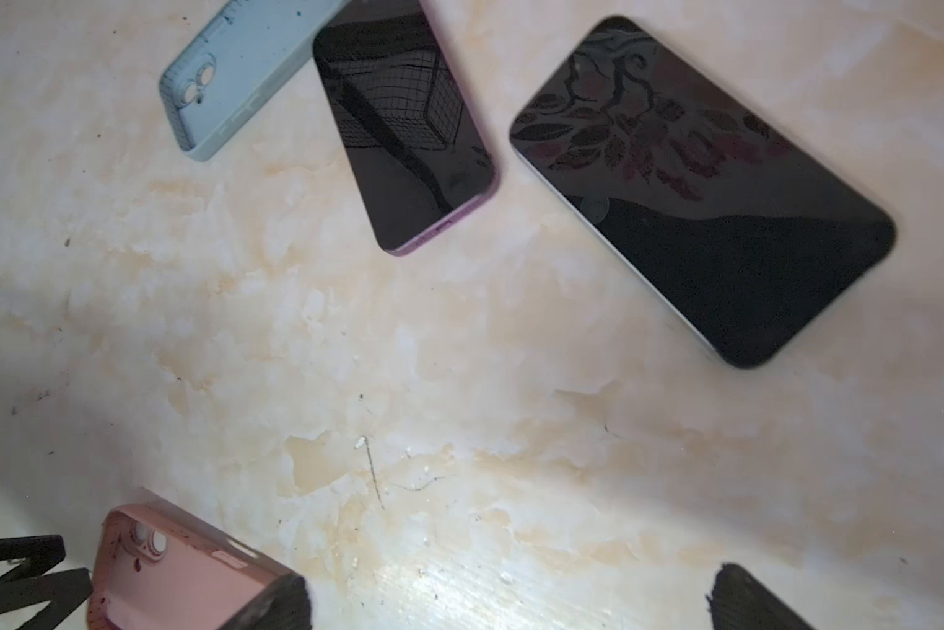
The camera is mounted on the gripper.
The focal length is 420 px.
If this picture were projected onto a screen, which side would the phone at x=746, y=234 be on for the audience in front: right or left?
Right
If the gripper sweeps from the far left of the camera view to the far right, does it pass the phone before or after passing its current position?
After
